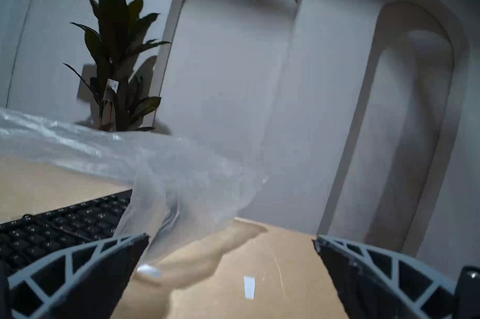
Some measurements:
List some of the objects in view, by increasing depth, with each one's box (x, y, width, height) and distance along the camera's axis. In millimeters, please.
small white paper piece: [136, 264, 26, 14]; 293 mm
small white paper piece: [244, 276, 11, 23]; 322 mm

